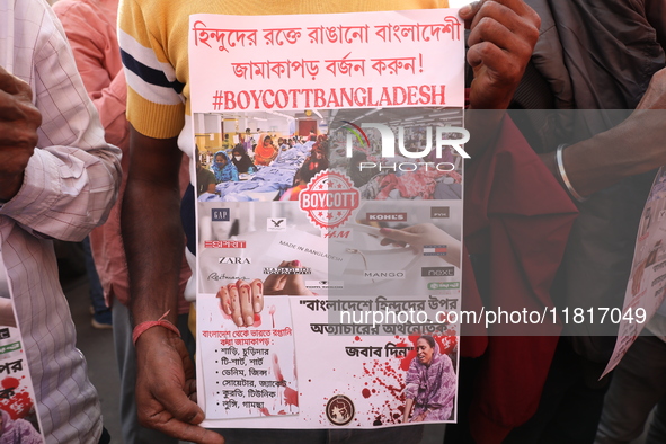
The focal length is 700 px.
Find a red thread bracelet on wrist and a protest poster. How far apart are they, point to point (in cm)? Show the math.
Red thread bracelet on wrist: at (153, 323), depth: about 86.2 cm
Protest poster: at (328, 215), depth: about 79.7 cm
Difference across the image: about 25.5 cm
Depth difference = 86.2 - 79.7 = 6.5 cm
Total distance = sqrt(difference across the image^2 + depth difference^2) = sqrt(25.5^2 + 6.5^2) = 26.3 cm
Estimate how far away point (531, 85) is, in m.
0.896
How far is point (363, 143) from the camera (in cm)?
79.7
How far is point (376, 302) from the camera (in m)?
0.815
